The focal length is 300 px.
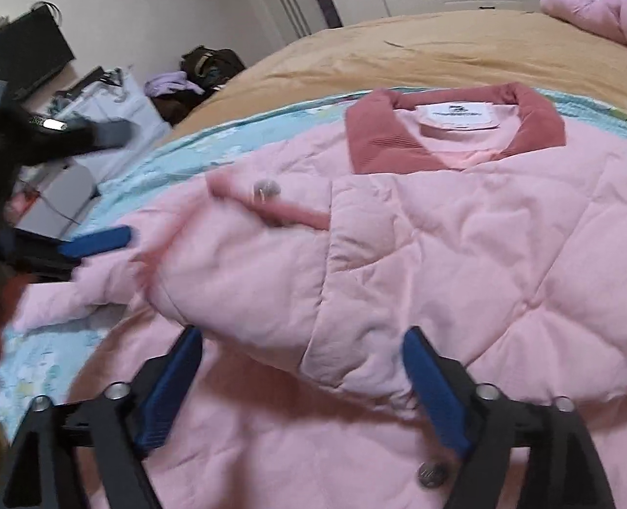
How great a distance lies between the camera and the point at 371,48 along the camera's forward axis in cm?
73.1

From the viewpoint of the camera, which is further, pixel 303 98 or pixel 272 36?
pixel 272 36

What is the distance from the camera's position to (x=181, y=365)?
94 millimetres

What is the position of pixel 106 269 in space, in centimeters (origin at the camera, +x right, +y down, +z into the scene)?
(-23.7, 1.8, 28.5)

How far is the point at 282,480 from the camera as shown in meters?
0.13

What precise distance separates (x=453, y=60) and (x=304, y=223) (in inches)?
22.87

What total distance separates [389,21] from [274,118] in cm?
109.4

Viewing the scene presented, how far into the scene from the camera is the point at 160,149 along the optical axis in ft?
2.17

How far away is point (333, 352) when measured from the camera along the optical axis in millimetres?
126

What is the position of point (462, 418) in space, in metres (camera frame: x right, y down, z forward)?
(0.043, 0.046, 0.068)

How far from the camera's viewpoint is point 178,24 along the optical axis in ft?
5.56

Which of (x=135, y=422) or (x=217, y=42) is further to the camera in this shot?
(x=217, y=42)

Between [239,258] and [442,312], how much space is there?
4.06 inches

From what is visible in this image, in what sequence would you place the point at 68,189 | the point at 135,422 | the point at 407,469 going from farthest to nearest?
the point at 68,189 > the point at 407,469 > the point at 135,422

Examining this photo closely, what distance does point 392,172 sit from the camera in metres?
0.25

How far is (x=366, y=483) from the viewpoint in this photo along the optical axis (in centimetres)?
11.7

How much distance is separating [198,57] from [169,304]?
90.65 inches

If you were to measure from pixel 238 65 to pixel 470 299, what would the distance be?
2.34 metres

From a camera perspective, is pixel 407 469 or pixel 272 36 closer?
pixel 407 469

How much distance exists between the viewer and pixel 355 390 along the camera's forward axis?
12.6cm

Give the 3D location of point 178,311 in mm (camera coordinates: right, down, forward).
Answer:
(-68, 29, 138)

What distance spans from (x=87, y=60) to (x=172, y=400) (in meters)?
2.13

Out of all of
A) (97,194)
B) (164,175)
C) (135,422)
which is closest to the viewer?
(135,422)
